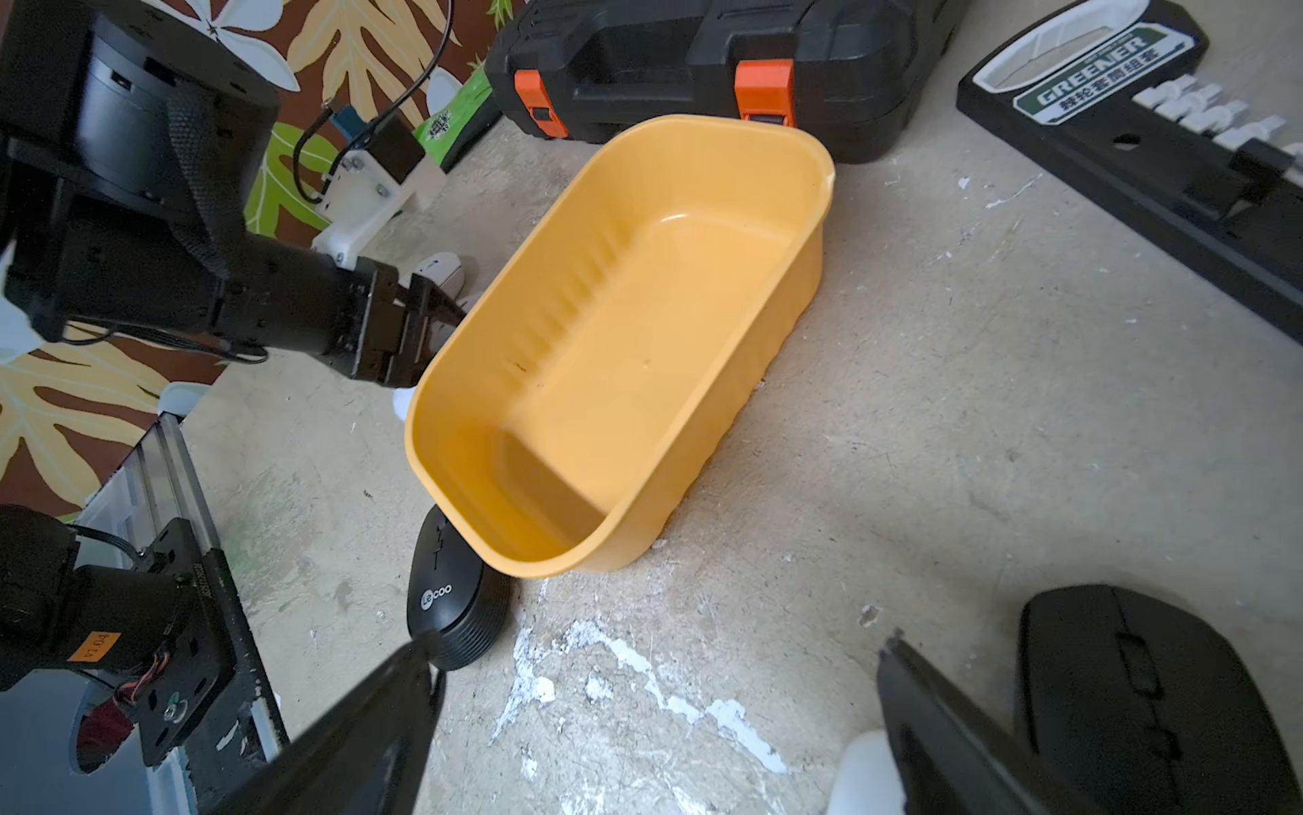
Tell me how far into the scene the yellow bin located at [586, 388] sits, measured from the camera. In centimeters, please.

Approx. 30.4 cm

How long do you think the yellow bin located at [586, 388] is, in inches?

Approx. 9.8 in

